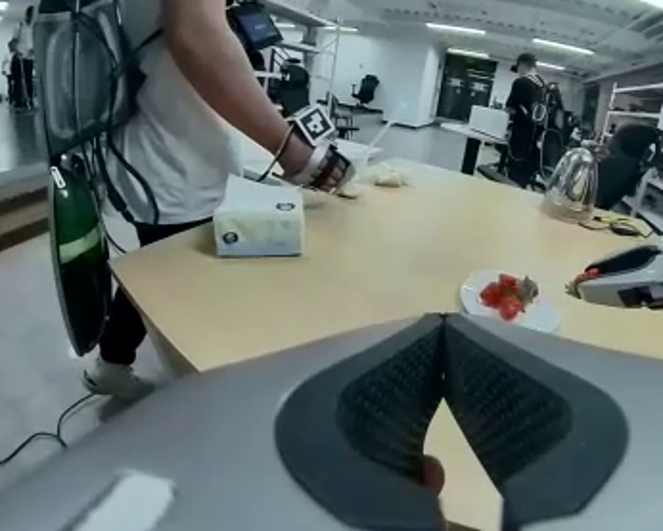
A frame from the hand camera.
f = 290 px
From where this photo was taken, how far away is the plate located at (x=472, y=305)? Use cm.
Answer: 37.2
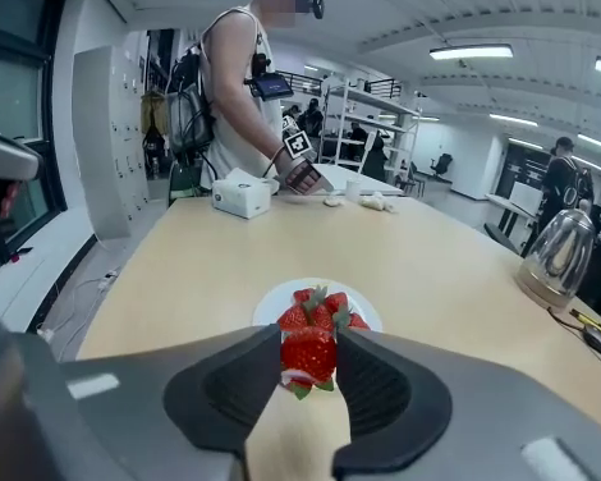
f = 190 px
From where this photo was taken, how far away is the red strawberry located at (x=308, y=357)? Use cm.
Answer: 9.9
